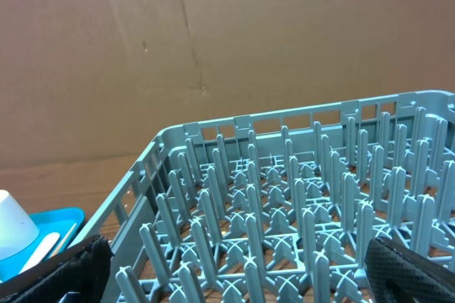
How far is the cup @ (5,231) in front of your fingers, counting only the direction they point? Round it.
0.23 m
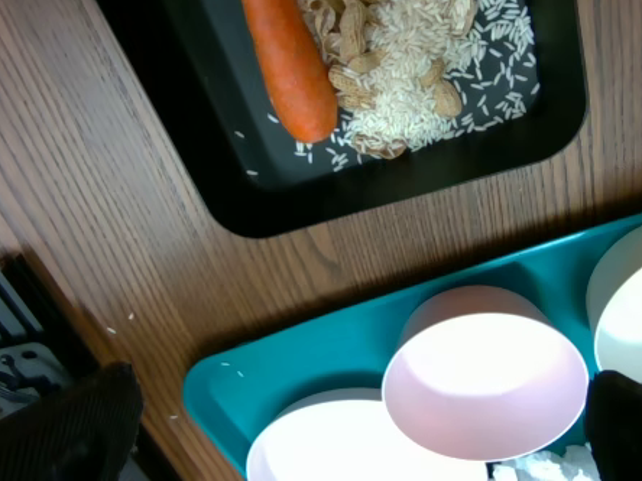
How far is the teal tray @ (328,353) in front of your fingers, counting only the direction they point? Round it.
0.18 m
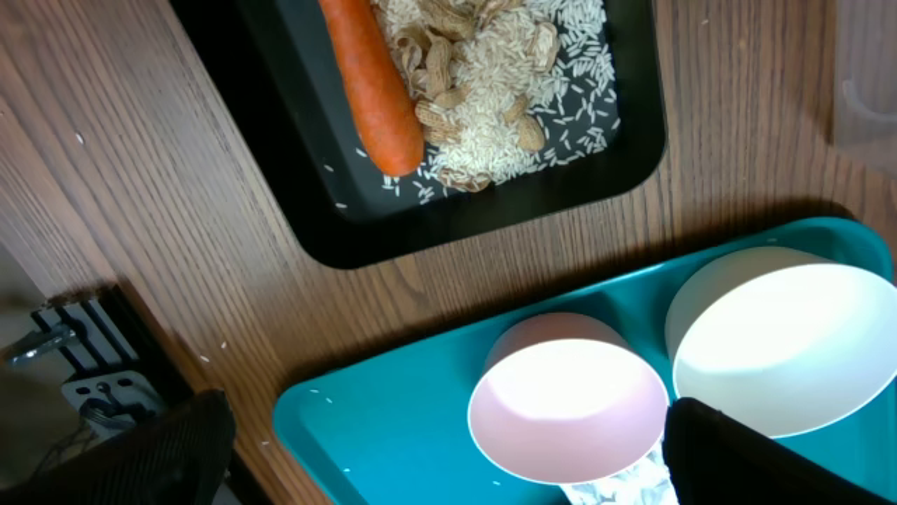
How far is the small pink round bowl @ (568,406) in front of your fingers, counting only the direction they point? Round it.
0.17 m
